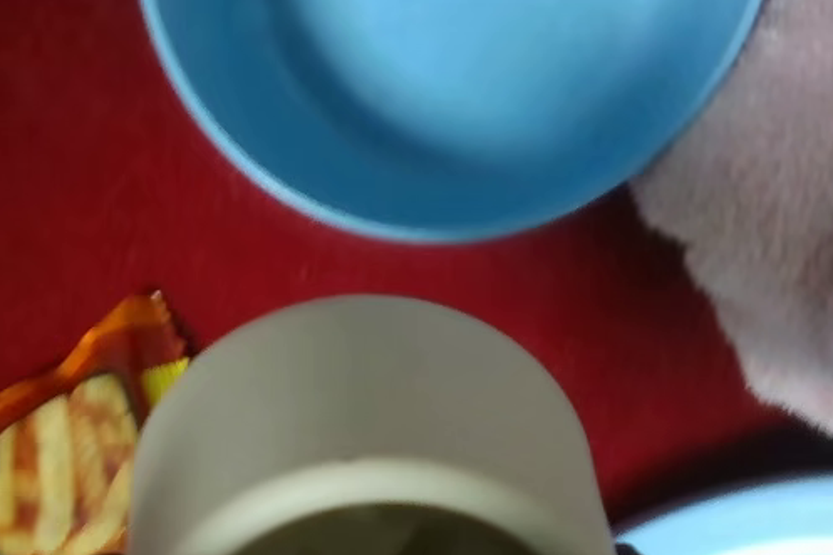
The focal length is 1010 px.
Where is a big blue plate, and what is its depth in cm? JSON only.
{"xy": [413, 101], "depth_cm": 22.2}
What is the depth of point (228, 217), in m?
0.235
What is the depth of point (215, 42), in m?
0.212
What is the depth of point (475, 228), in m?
0.204
